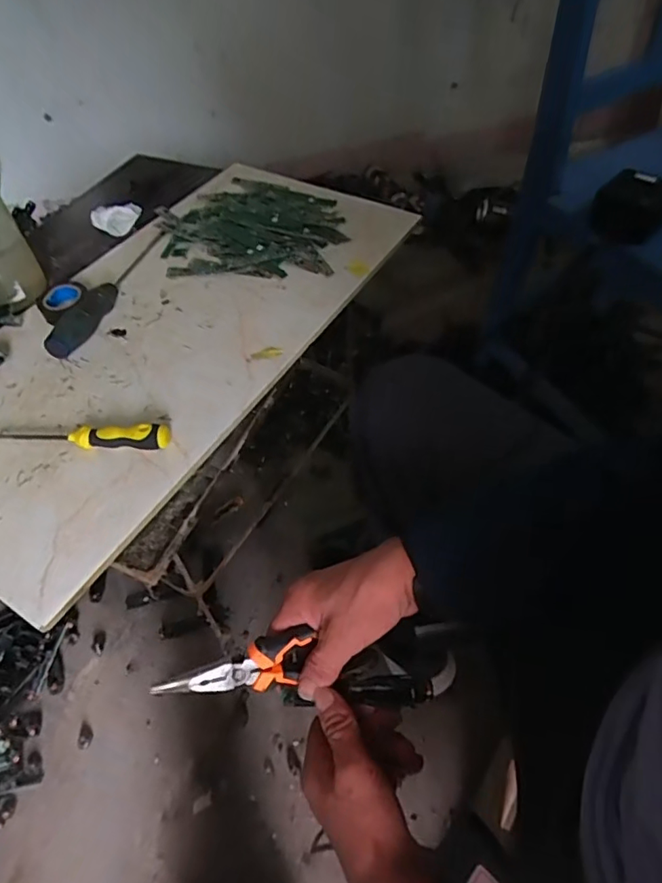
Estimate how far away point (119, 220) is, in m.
0.69
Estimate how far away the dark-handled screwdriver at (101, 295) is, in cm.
59.6
